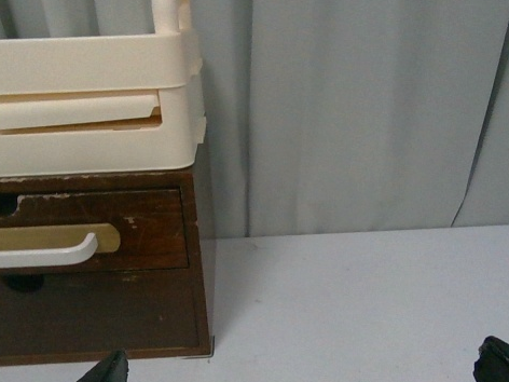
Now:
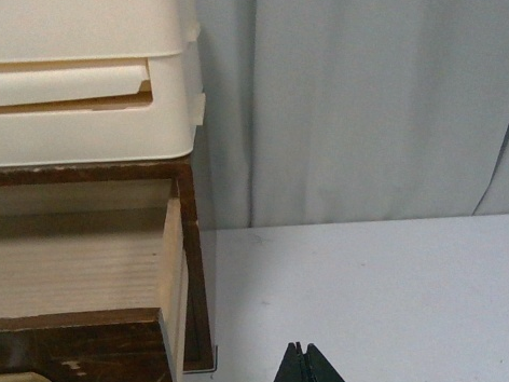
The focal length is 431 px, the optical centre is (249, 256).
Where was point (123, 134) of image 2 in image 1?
[137, 149]
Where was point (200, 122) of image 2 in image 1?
[201, 141]
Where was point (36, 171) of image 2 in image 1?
[66, 178]
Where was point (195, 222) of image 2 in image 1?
[195, 223]
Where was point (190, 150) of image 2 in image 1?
[192, 162]
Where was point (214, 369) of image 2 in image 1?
[211, 355]
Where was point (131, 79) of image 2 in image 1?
[144, 105]
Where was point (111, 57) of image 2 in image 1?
[129, 89]
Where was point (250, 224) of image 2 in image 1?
[247, 234]
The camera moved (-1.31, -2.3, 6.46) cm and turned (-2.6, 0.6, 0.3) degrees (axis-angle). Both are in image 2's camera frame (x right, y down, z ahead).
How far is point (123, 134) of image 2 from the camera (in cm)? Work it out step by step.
Match in image 1: (137, 149)
Lens distortion: small
Corrected for the turn = (137, 149) rotated by (2.6, -0.6, -0.3) degrees = (130, 128)
Parallax in x = 130 - 123 = 7 px, too small to triangulate
Estimated depth: about 29.2 cm
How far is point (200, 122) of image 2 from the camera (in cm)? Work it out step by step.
Match in image 1: (201, 141)
Lens distortion: small
Corrected for the turn = (201, 141) rotated by (2.6, -0.6, -0.3) degrees = (195, 120)
Parallax in x = 195 - 200 = -5 px, too small to triangulate
Estimated depth: about 37.8 cm
